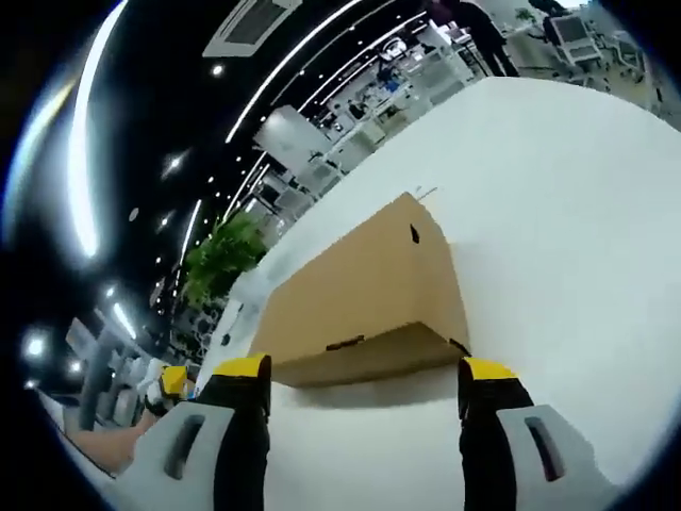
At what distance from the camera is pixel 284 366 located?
0.210 metres

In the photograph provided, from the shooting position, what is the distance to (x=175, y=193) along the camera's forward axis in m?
3.101

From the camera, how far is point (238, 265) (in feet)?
2.192

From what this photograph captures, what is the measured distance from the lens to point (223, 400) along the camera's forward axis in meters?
0.062

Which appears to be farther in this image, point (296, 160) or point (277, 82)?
point (296, 160)

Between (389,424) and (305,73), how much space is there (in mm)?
5831

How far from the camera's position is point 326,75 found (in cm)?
430.0

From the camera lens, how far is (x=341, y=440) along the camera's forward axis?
19.4 cm

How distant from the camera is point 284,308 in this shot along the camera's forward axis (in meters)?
0.287

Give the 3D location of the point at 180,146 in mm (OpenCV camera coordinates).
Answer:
(-2715, -1735, 2309)

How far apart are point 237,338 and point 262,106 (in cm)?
492.5

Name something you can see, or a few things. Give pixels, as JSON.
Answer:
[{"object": "white table", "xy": [575, 213]}]

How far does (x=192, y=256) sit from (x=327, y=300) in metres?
0.682

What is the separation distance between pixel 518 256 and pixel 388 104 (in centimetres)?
305.3

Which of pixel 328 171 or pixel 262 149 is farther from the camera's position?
pixel 262 149

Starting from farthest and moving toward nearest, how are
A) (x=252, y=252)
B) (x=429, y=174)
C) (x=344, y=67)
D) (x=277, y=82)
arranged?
(x=344, y=67)
(x=277, y=82)
(x=252, y=252)
(x=429, y=174)

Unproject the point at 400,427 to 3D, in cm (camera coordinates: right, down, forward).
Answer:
(4.1, 15.7, 16.4)

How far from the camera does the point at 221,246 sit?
0.643 m
